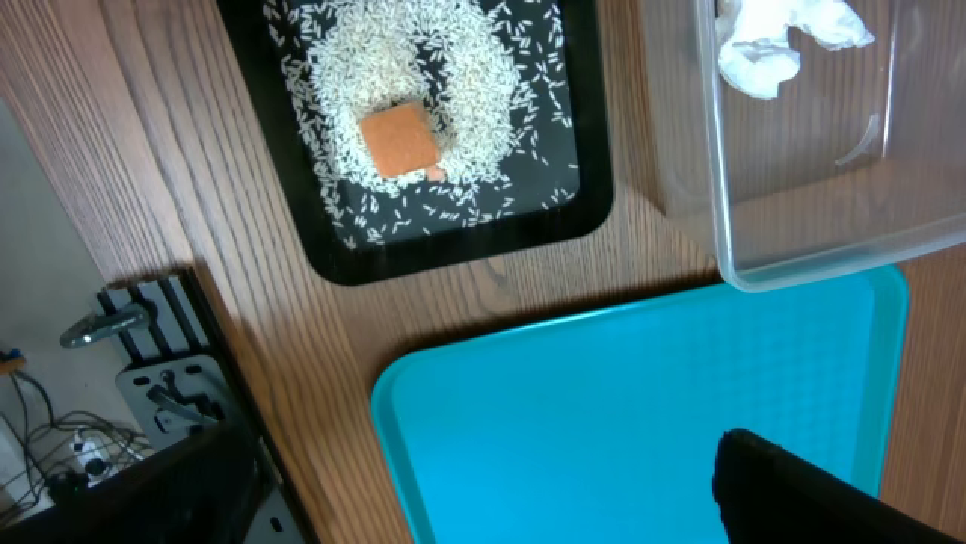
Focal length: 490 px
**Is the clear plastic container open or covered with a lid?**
Open, no lid

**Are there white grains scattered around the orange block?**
Yes, white grains that look like rice are scattered around the orange block.

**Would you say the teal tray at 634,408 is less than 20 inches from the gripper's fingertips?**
Yes.

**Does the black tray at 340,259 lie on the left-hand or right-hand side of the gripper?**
Left.

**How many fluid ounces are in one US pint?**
There are 16 US fluid ounces in one US pint.

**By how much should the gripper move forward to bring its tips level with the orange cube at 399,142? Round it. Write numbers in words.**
Eight inches.

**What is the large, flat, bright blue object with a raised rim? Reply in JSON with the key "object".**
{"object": "tray"}

